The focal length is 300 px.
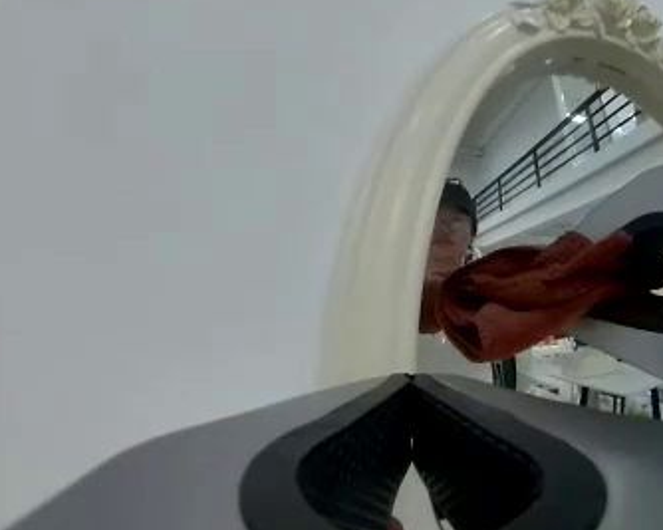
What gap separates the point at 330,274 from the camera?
161mm

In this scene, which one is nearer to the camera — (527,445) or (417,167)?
(527,445)

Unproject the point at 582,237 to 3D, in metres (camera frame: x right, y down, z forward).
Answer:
(0.120, -0.011, 0.112)

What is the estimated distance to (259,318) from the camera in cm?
16.8

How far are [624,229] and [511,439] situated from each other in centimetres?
10.9

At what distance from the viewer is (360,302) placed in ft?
0.51

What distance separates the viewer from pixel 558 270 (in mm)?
110

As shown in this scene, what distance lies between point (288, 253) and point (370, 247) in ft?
0.15

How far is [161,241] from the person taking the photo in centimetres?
18.0

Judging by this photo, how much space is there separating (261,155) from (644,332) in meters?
0.22

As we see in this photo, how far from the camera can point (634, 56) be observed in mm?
160

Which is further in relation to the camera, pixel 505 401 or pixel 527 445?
pixel 505 401

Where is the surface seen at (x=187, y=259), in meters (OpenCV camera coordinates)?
(-0.085, -0.002, 0.176)

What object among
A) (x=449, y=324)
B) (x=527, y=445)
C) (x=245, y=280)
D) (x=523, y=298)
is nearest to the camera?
(x=527, y=445)

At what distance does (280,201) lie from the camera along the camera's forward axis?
0.17m

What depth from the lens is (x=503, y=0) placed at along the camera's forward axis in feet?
0.56

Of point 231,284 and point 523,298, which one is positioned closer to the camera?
point 523,298

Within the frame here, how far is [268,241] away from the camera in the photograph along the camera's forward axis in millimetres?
172

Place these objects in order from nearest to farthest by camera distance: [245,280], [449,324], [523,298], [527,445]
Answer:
[527,445], [523,298], [449,324], [245,280]

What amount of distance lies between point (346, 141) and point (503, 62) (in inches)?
5.25

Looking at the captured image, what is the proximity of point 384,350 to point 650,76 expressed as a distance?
0.40m

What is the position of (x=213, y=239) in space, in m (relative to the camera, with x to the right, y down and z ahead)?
(-0.069, -0.014, 0.176)

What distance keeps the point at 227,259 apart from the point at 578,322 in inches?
7.56
